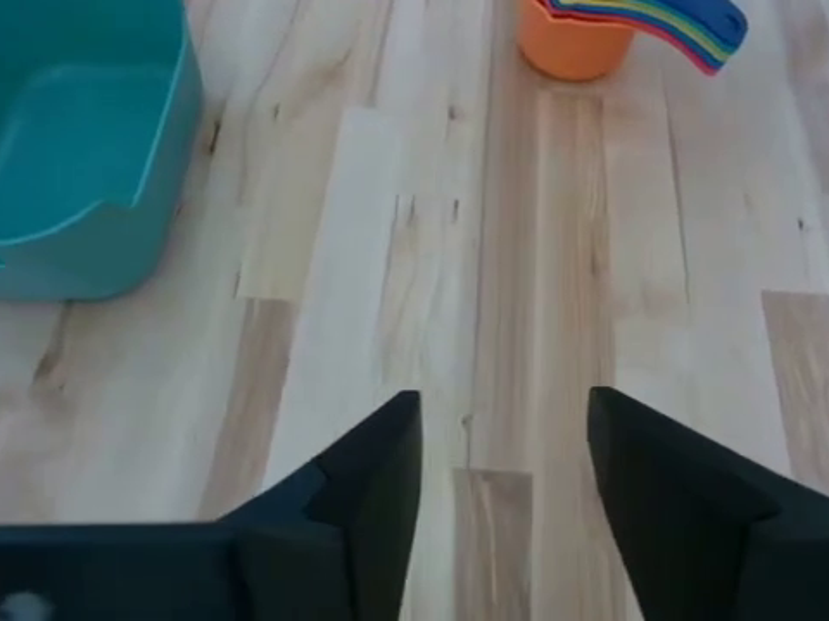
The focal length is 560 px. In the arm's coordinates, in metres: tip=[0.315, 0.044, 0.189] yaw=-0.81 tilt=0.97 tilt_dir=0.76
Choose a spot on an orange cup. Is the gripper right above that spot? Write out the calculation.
Orange cup: pixel (575, 50)
Where the gripper would land: (475, 587)
Gap right in the picture ≈ 0.070 m
Gap up in the picture ≈ 0.306 m
Picture right, in the arm's axes = (cos(yaw), sin(yaw)) = (cos(-0.81), sin(-0.81)) = (0.689, -0.724)
Picture up, in the arm's axes = (-sin(yaw), cos(yaw)) = (0.724, 0.689)
Move = gap right · picture right + gap up · picture up = 0.070 · (0.689, -0.724) + 0.306 · (0.724, 0.689) = (0.270, 0.160) m
Target = tip + move = (0.315, 0.044) + (0.270, 0.160) = (0.585, 0.204) m
Distance to move = √(0.270² + 0.160²) = 0.314 m
Lined up (within 0.02 m)? 0.314 ≥ 0.02, so no
